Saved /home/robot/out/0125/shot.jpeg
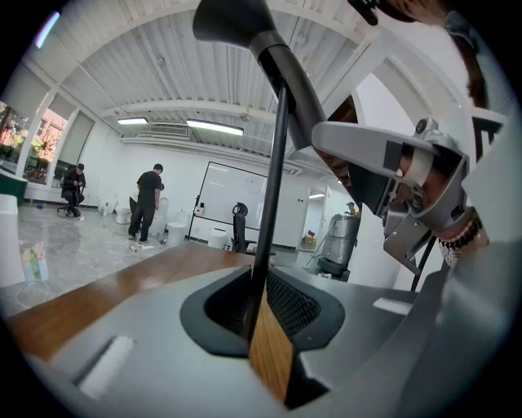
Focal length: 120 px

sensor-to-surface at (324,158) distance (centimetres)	239
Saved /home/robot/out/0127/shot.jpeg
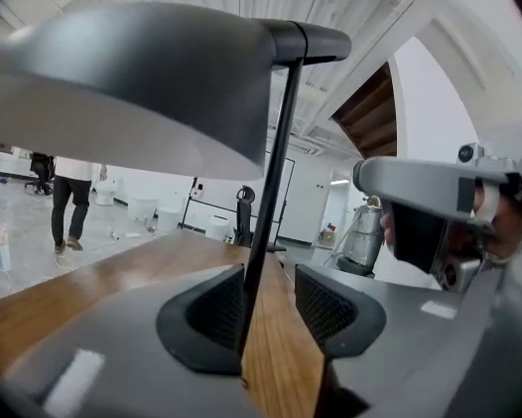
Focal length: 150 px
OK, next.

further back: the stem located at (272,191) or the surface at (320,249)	surface at (320,249)
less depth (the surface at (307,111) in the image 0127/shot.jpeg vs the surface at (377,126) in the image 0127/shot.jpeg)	surface at (377,126) in the image 0127/shot.jpeg
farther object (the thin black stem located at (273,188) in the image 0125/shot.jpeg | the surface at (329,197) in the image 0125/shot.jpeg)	surface at (329,197) in the image 0125/shot.jpeg
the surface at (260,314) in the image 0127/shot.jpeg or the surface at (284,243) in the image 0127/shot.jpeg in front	surface at (260,314) in the image 0127/shot.jpeg
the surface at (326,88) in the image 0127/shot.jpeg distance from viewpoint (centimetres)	176
